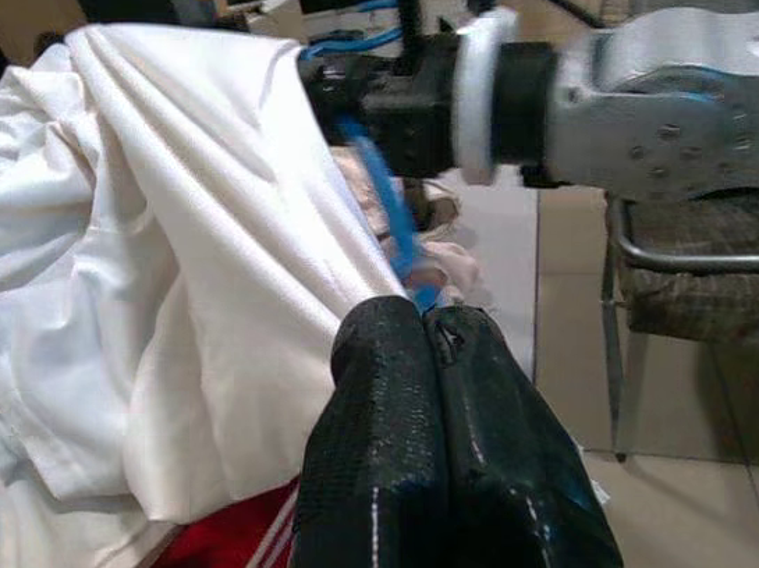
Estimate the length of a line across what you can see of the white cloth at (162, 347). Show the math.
Physical size ≈ 20.6 cm
Opposite edges: (162, 27), (162, 540)
Size in pixels = 540 - 27 = 513 px
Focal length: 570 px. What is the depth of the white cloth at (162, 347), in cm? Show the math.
Depth = focal length × physical size / size in pixels = 570 × 20.6 / 513 = 22.9 cm
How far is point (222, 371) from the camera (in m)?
0.18
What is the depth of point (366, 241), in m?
0.16
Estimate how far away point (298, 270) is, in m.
0.16
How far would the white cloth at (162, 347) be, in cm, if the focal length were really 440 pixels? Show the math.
Depth = focal length × physical size / size in pixels = 440 × 20.6 / 513 = 17.7 cm
